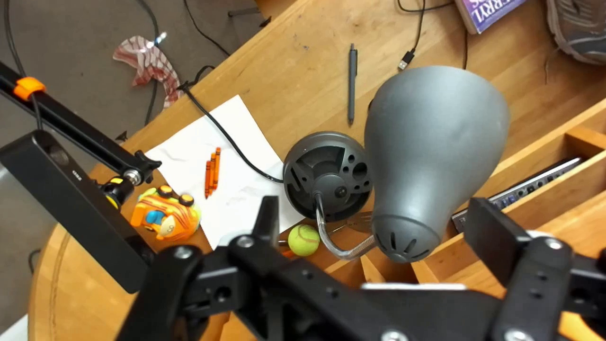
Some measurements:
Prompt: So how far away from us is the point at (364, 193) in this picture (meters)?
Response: 0.642 meters

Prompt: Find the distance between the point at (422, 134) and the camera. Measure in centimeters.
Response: 26.6 centimeters

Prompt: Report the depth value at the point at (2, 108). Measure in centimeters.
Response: 133.1 centimeters

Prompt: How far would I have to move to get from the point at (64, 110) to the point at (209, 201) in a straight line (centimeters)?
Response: 33.9 centimeters

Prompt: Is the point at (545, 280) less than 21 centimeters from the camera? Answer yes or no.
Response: yes

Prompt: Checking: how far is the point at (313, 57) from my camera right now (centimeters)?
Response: 59.5 centimeters

